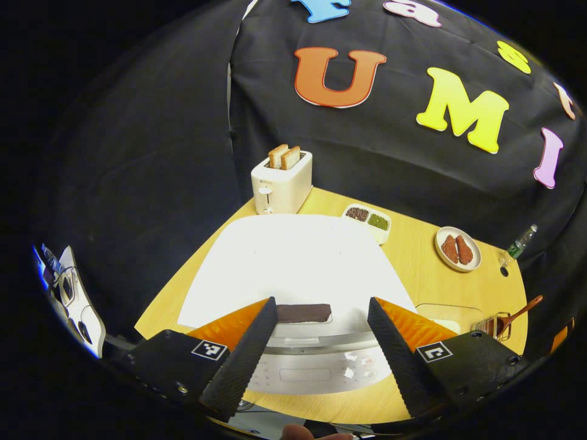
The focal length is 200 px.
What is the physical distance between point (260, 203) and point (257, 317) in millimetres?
429

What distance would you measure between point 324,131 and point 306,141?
0.078 m

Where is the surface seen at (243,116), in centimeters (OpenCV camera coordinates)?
(-22.4, -46.7, 66.7)

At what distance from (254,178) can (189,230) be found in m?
0.521

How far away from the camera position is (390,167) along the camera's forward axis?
0.586m

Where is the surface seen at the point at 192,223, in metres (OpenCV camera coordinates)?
(-0.455, 0.015, 0.793)

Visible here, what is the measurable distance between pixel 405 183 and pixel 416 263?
0.339m

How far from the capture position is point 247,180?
2.856 feet

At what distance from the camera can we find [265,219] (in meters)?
0.312

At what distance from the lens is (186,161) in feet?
2.052

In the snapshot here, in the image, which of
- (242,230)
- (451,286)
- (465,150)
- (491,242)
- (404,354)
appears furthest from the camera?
(491,242)

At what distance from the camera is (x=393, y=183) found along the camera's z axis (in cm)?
61.6

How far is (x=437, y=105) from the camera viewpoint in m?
0.381

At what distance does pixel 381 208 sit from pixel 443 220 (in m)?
0.296

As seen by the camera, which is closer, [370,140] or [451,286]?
[451,286]

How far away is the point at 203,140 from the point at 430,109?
799 millimetres

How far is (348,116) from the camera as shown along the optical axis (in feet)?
1.750

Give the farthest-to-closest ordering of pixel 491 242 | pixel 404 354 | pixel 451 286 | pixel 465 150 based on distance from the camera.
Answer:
pixel 491 242, pixel 465 150, pixel 451 286, pixel 404 354

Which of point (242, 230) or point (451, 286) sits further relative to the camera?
point (451, 286)

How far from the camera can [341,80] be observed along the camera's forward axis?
462 mm

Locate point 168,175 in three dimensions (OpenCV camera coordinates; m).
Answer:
(-0.472, -0.184, 0.595)

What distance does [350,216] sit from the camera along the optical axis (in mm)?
560

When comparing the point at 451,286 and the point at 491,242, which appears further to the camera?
the point at 491,242
